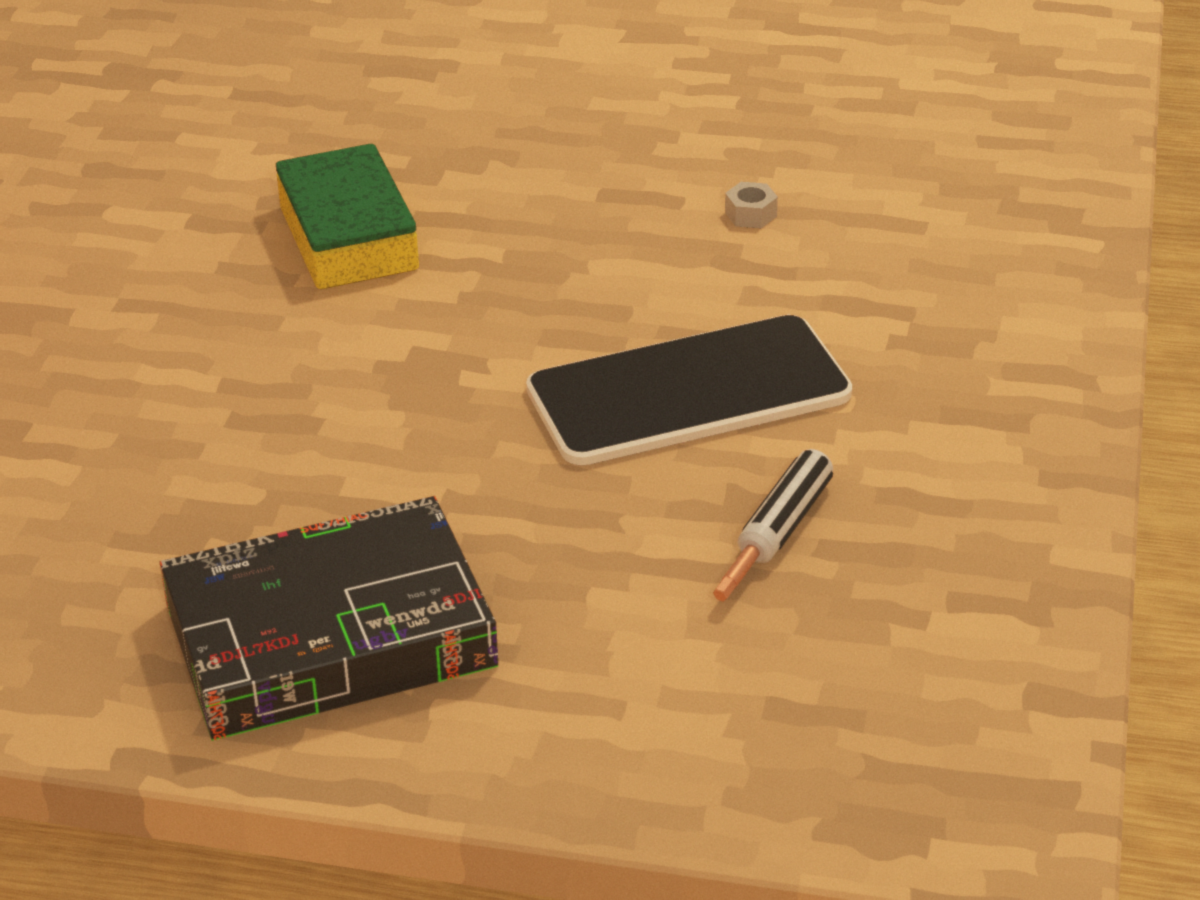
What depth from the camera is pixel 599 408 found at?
123.5cm

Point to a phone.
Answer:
[686,389]

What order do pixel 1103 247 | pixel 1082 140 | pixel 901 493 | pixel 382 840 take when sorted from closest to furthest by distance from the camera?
pixel 382 840 → pixel 901 493 → pixel 1103 247 → pixel 1082 140

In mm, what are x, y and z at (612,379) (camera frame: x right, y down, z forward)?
(6, -36, 1254)

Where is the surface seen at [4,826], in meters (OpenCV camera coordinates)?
(-0.513, 0.325, 2.112)

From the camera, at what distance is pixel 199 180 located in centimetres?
142.1

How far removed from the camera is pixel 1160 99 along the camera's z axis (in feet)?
9.923

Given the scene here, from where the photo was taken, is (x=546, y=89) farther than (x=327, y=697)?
Yes

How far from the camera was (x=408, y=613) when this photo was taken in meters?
1.088

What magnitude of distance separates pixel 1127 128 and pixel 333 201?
47.4 cm

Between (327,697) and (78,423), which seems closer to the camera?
(327,697)

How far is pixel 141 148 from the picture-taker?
1.449 m

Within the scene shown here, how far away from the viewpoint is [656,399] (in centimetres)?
124.0

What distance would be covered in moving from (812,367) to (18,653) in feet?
1.388

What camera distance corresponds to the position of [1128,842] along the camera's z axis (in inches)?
81.93

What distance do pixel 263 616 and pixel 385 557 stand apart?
0.065 m

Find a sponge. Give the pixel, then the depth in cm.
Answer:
[347, 216], 133.3 cm

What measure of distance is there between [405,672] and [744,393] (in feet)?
0.850

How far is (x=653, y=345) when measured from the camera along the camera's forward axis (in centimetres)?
127.6
